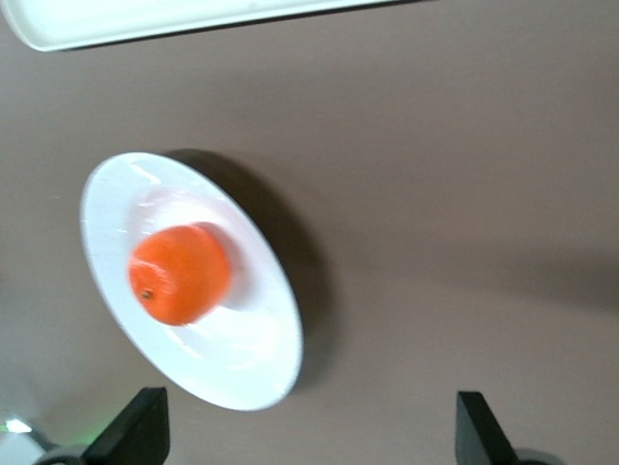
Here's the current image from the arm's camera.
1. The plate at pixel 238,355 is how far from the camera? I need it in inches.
16 inches.
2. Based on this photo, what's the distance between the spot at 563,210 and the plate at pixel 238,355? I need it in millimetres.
282 millimetres.
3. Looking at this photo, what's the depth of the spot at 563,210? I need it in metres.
0.23 metres.
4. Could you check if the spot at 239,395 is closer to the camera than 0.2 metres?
No.
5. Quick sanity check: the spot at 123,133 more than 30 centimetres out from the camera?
Yes.
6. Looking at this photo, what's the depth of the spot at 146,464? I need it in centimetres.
14 centimetres.
